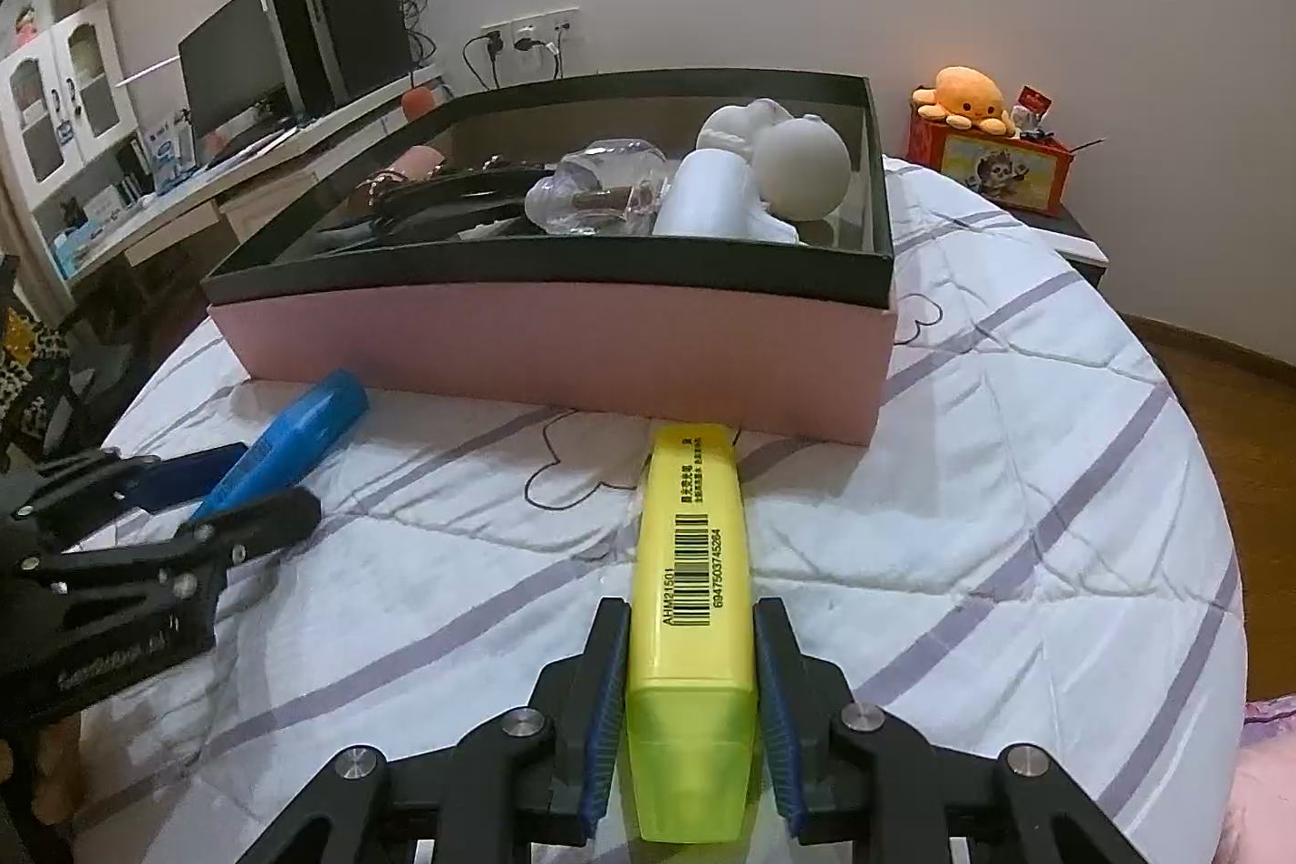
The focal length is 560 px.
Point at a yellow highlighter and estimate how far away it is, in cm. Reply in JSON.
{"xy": [690, 647], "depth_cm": 10.0}
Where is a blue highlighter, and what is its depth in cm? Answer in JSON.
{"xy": [307, 431], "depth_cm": 15.8}
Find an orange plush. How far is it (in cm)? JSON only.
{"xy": [962, 99], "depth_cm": 77.3}
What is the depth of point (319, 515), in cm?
14.7
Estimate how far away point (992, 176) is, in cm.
86.4
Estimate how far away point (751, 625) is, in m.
0.11
